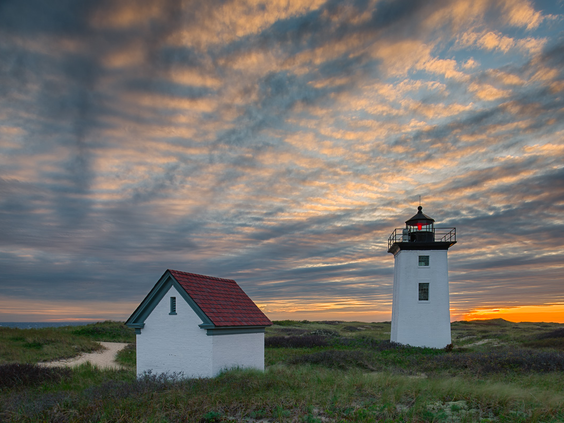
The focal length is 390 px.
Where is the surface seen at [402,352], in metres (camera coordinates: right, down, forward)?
(7.84, 9.25, 25.06)

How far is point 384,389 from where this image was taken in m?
11.7

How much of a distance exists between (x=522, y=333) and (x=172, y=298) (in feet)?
126

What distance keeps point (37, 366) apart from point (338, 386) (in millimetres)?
15662

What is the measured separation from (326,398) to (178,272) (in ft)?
27.7

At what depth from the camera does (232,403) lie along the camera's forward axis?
34.0ft

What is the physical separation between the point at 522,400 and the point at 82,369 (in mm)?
20074

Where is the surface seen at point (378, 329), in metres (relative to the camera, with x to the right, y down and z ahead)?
(15.31, 18.84, 61.09)

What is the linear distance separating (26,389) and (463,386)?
53.4ft

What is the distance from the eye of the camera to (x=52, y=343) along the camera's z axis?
98.0ft

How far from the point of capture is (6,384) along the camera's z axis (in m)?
16.7

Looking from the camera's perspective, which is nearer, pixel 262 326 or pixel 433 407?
pixel 433 407

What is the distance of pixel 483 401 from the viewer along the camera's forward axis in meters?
10.2

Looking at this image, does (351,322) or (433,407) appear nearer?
(433,407)

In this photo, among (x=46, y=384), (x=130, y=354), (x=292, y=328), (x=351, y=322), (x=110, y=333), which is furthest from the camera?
(x=351, y=322)

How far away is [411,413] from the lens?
9285 millimetres

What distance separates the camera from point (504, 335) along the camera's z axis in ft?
123

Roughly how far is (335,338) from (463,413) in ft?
80.8

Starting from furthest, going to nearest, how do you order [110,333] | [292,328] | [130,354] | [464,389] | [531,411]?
1. [292,328]
2. [110,333]
3. [130,354]
4. [464,389]
5. [531,411]

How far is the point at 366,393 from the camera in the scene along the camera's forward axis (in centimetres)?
1140

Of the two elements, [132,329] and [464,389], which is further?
[132,329]

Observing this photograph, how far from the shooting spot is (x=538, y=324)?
64306 millimetres

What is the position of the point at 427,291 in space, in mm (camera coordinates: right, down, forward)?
(10863, 6059, 28668)
